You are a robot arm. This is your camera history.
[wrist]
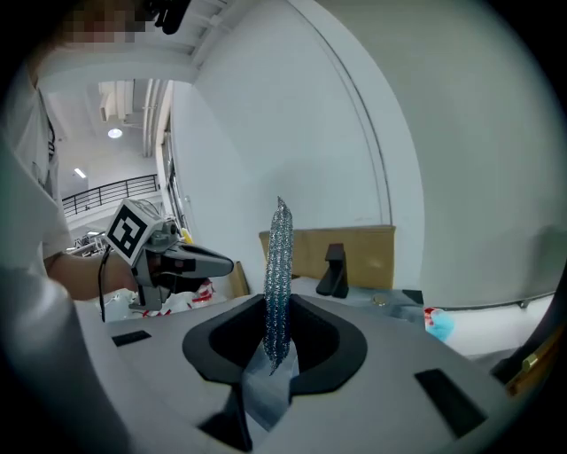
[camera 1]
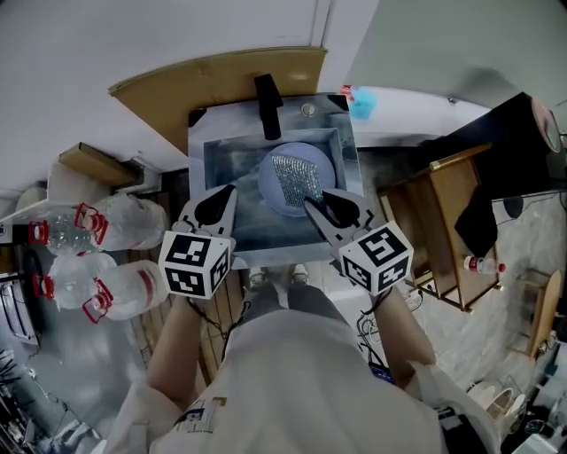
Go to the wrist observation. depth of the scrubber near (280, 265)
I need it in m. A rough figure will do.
0.10
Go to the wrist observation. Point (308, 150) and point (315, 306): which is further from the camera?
point (308, 150)
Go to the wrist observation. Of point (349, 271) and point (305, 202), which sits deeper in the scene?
point (305, 202)
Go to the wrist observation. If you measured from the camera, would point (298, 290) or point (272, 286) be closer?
point (272, 286)
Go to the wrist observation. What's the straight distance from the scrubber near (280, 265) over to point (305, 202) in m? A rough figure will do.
0.44
